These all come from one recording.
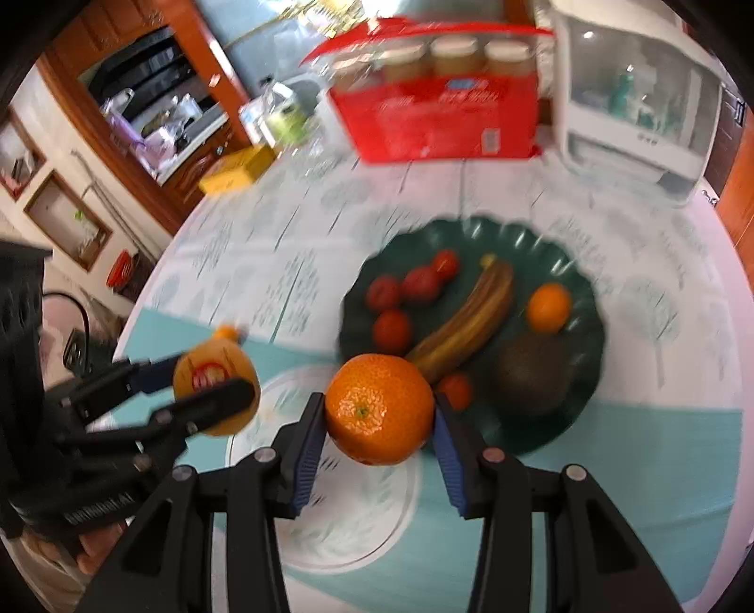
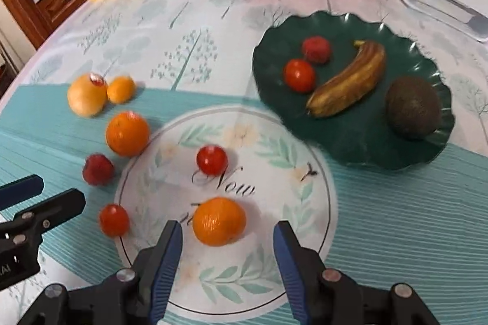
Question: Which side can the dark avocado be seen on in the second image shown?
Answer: right

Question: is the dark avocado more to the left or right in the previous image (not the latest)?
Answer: right

